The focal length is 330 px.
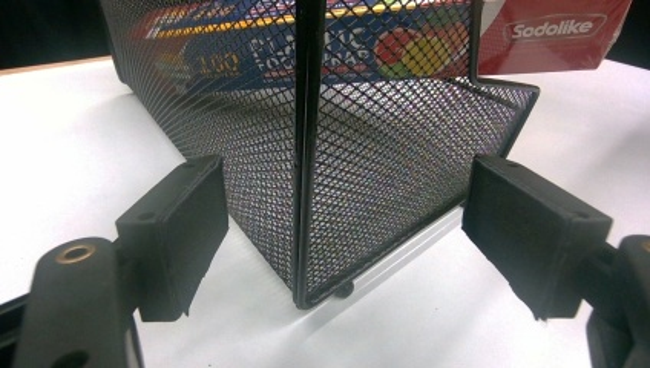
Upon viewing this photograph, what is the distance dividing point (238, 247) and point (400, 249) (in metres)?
0.096

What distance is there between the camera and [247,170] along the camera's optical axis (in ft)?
0.497

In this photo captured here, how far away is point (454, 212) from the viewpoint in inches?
9.04

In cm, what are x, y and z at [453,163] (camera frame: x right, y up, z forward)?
(6.8, 1.1, 17.8)

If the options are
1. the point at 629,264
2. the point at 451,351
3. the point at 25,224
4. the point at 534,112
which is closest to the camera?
the point at 629,264

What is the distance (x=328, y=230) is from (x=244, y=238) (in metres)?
0.079

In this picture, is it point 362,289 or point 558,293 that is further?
point 362,289

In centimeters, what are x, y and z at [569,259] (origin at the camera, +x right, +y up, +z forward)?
(5.5, -1.7, 7.4)

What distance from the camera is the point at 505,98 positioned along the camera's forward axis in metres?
0.177

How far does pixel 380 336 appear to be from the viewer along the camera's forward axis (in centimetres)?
15.6

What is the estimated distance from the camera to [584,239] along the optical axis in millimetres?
73

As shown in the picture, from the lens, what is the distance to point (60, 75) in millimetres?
361

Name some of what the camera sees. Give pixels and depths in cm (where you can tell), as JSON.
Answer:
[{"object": "basket", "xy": [307, 190], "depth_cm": 11.1}, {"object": "box", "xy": [552, 29]}]

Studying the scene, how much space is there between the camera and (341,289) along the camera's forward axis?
0.541ft

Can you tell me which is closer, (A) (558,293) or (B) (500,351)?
(A) (558,293)

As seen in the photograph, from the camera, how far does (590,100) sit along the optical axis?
17.12 inches

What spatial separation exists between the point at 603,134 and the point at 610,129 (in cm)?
2.3
